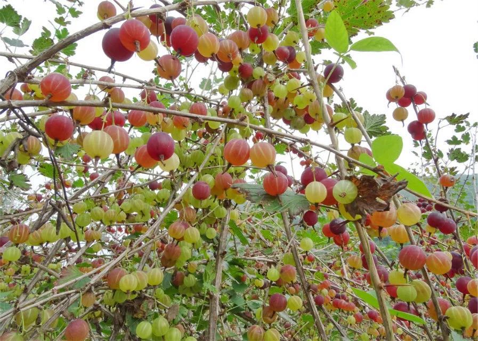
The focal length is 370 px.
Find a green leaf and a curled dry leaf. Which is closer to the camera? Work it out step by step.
Green leaf: at (272, 201), depth ~ 20.1 cm
Curled dry leaf: at (373, 194), depth ~ 16.1 cm
Comparison: 16.1 < 20.1
Closer: curled dry leaf
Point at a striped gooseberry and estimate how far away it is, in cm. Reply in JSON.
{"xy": [98, 144], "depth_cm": 18.1}
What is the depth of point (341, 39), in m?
0.178
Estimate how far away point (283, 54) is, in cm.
28.6
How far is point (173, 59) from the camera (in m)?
0.217
